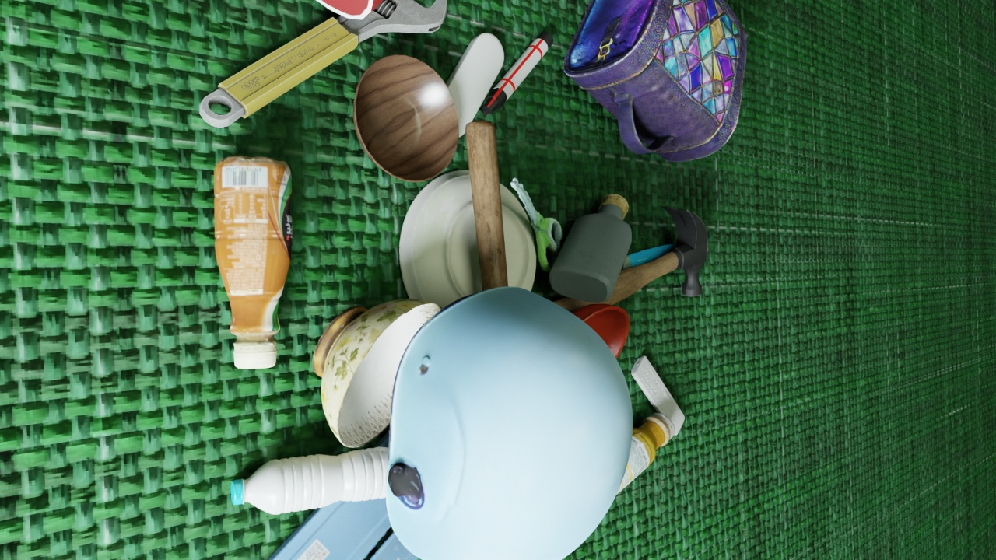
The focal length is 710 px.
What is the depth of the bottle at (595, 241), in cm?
84.0
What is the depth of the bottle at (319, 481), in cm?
60.5
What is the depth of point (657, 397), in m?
0.960
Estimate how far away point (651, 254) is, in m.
0.977
